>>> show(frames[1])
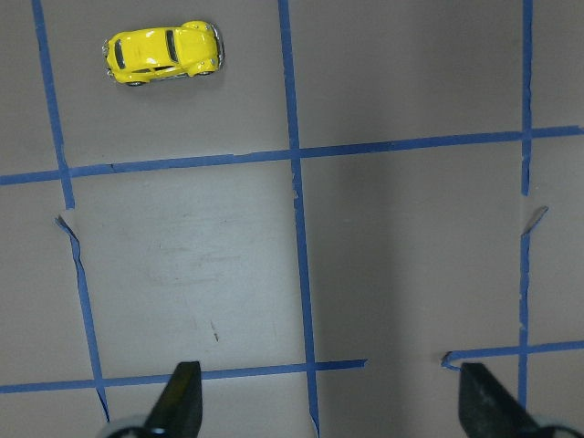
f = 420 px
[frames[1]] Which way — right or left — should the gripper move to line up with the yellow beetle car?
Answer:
left
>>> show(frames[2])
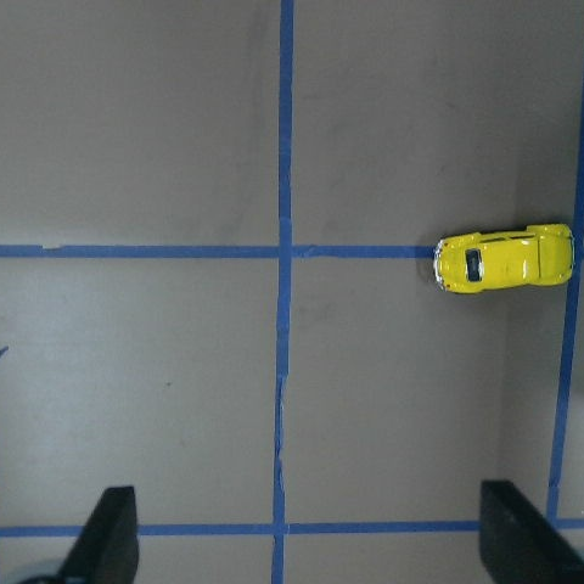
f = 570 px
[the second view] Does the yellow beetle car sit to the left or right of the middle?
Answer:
right
